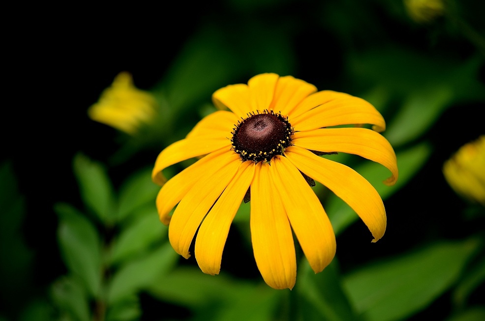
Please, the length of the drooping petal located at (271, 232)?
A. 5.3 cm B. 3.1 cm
B
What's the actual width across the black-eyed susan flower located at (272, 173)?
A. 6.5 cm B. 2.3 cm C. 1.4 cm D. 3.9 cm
A
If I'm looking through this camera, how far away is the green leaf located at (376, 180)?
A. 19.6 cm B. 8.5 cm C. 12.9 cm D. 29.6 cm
A
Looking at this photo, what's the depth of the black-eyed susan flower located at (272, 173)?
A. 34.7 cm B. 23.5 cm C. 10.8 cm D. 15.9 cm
D
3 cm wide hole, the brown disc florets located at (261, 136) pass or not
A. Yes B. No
A
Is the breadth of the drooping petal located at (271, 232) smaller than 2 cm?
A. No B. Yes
B
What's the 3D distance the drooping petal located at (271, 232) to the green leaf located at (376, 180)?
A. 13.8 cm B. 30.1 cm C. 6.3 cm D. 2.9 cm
C
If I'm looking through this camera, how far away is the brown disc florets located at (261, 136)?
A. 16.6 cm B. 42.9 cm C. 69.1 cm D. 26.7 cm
A
